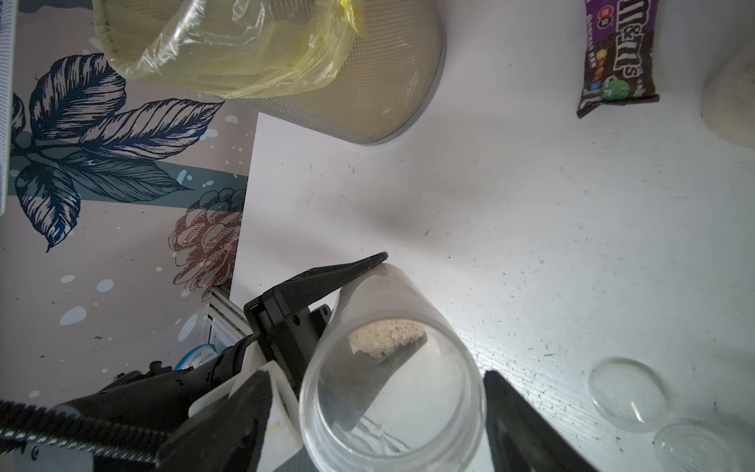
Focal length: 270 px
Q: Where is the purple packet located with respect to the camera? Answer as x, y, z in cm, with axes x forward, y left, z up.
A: (24.5, -22.8, 18.4)
